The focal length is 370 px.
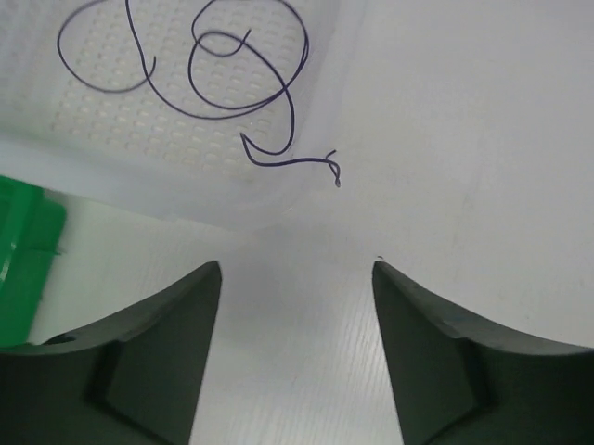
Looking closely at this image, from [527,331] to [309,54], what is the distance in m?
0.279

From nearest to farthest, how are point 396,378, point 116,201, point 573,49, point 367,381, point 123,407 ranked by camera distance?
1. point 123,407
2. point 396,378
3. point 116,201
4. point 367,381
5. point 573,49

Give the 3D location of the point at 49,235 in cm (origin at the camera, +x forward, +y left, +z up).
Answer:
(25.9, 18.0, -0.5)

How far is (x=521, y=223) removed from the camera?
288mm

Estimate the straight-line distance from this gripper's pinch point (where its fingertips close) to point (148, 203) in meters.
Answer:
0.085

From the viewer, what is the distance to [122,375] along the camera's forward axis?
0.068 meters

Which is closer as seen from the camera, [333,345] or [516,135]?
[333,345]

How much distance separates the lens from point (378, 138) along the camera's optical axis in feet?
0.976

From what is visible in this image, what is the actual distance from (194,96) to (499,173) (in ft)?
0.839

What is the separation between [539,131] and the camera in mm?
302

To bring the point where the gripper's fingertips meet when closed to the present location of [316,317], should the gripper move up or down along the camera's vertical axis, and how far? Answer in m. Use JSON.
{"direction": "down", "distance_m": 0.050}

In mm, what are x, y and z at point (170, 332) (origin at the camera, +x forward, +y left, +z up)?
(93, 33, -27)

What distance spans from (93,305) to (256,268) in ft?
0.414

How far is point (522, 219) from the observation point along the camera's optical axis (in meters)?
0.289

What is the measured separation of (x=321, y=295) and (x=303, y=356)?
0.047 metres

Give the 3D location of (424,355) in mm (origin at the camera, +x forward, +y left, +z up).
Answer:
(88, -31, -31)

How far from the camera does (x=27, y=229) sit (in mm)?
228

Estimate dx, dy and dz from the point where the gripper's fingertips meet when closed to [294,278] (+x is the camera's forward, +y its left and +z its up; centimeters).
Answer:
(12.8, 0.2, -2.1)

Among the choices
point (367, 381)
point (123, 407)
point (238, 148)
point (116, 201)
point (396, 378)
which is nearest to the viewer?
point (123, 407)

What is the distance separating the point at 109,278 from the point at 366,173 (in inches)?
8.49

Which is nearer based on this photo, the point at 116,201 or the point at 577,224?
the point at 116,201

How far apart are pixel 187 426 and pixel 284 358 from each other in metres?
0.166

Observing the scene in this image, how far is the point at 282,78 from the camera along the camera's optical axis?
0.975 ft

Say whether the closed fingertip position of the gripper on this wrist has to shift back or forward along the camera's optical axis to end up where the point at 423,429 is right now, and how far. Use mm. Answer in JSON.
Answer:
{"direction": "back", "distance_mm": 60}

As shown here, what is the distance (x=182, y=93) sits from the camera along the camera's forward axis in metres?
0.292

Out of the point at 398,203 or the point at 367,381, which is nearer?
the point at 367,381

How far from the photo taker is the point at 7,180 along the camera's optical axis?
0.743 ft
